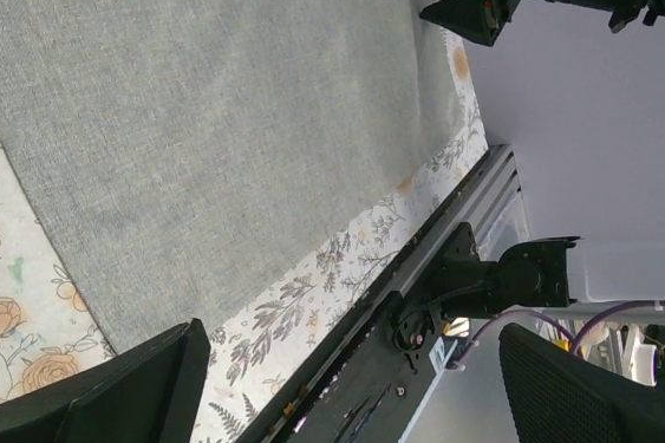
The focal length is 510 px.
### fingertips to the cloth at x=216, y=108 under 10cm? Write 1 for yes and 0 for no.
0

